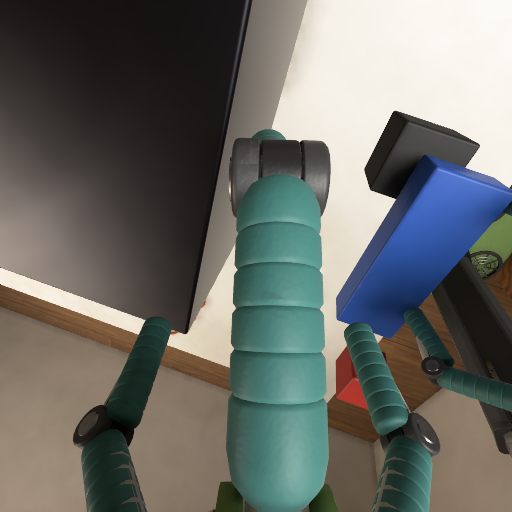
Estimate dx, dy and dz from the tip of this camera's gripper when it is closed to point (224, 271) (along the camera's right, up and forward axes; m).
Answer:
(-0.081, -0.027, 0.589)

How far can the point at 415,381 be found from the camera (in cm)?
185.4

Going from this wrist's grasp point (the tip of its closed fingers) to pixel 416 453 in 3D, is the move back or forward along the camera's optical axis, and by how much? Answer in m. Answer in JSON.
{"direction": "back", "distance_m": 0.035}

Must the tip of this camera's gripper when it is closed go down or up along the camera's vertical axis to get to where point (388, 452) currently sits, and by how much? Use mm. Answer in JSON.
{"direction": "down", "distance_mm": 56}

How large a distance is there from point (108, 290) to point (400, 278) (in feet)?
0.65

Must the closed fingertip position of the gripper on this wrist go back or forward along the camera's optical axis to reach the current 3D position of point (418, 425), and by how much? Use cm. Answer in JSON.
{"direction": "back", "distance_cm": 2.7}

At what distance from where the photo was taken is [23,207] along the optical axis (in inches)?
5.73

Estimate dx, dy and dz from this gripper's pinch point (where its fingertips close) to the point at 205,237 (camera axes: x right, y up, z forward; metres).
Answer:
(-0.025, 0.020, 0.002)

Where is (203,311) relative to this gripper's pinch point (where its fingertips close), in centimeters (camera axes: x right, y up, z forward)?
(-15.1, -14.5, 68.6)

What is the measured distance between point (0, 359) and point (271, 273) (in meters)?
2.90

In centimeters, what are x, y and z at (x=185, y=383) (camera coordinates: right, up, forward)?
(-57.0, -103.1, 233.2)

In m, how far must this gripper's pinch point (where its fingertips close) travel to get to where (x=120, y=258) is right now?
0.08

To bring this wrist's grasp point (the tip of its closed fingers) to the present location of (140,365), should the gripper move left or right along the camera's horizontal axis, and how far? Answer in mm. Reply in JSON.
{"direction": "left", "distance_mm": 50}

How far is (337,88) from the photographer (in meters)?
0.46

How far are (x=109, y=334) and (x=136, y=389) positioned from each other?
8.330 feet

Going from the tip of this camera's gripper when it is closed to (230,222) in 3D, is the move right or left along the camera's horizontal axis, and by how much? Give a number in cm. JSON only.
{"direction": "left", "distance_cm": 1.9}

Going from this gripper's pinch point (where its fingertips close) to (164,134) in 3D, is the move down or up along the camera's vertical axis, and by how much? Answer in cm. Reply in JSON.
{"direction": "up", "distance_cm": 5.8}

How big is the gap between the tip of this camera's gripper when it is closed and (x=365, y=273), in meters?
0.12

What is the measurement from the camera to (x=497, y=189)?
0.549 feet

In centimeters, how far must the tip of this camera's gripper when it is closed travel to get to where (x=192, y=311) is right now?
5.5
